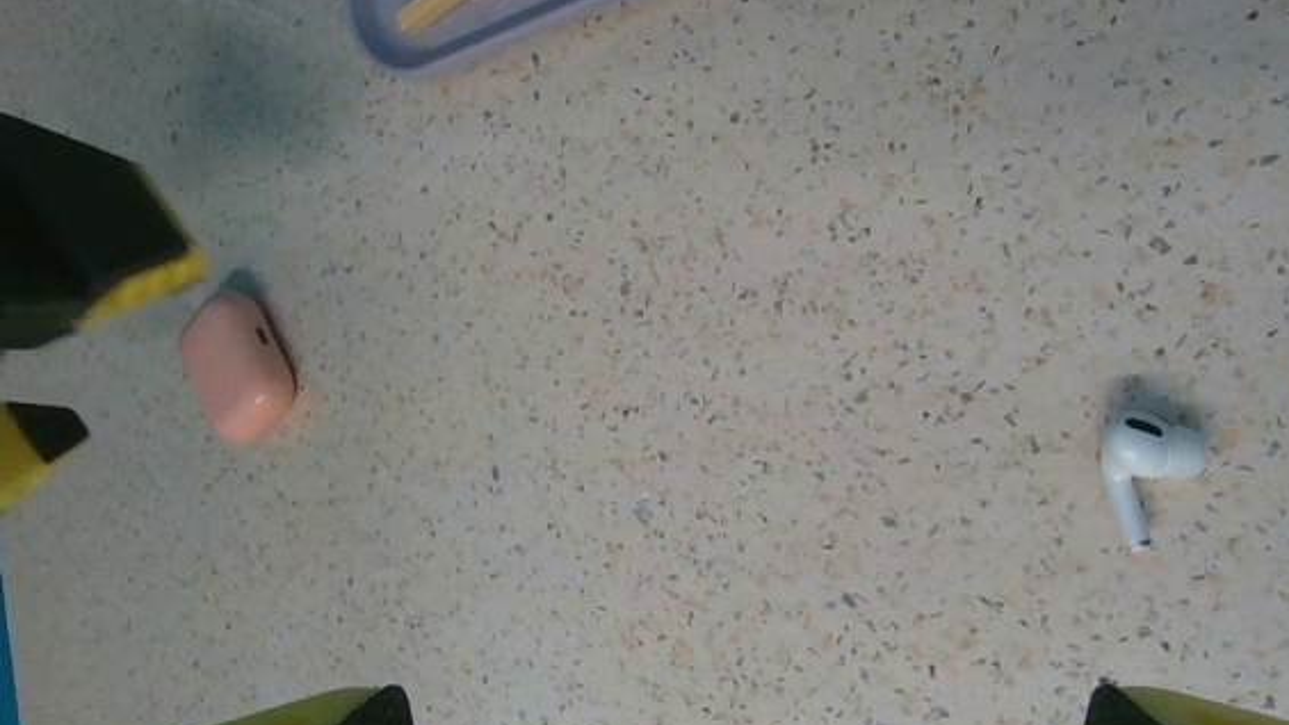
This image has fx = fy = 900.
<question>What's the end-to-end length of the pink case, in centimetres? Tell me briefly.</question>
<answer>Maybe 5.8 centimetres.</answer>
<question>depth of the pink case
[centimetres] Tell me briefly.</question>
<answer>About 35.9 centimetres from the camera.</answer>
